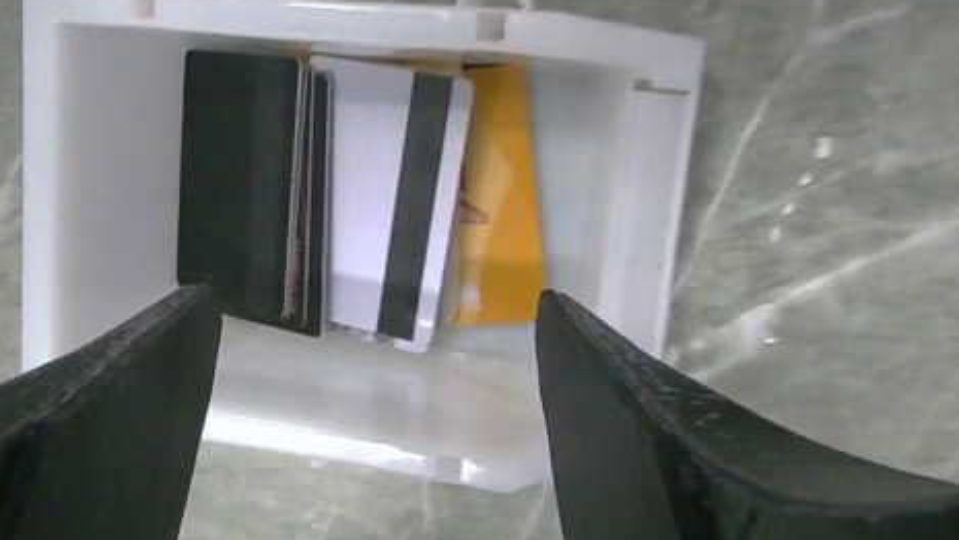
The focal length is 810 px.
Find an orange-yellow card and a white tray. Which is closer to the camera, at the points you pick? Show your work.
Orange-yellow card: pixel (502, 194), depth ≈ 26.6 cm
White tray: pixel (81, 184), depth ≈ 22.6 cm
Depths: 22.6 < 26.6
Answer: white tray
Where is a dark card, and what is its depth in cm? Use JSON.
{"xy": [242, 215], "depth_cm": 26.8}
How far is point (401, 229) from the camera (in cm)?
25.8
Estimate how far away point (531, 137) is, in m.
0.266
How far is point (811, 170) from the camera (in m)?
0.256
